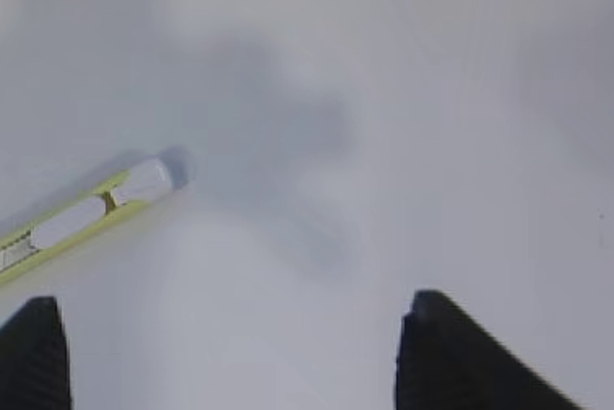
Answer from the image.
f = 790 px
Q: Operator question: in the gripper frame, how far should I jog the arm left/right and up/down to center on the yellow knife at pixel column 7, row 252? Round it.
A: left by 3 in, down by 3 in
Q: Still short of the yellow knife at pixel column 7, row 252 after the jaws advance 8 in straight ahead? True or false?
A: false
